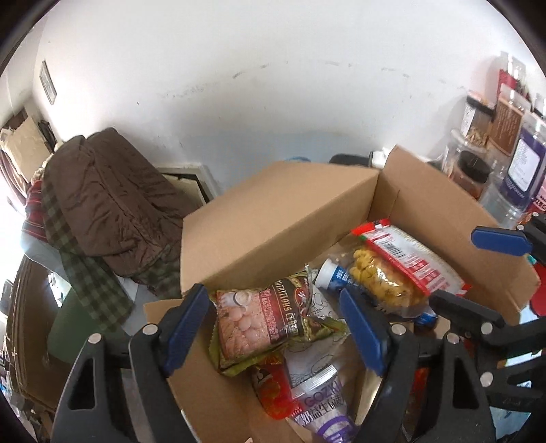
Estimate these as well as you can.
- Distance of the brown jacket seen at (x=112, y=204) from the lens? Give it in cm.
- 44.6 centimetres
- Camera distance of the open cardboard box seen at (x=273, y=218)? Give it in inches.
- 8.1 inches
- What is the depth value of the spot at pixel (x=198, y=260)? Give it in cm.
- 19.4 centimetres
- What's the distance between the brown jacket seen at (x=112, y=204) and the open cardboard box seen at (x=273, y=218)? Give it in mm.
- 500 millimetres
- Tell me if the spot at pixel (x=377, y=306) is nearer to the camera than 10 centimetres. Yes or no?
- no
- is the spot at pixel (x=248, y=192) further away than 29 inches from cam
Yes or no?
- no
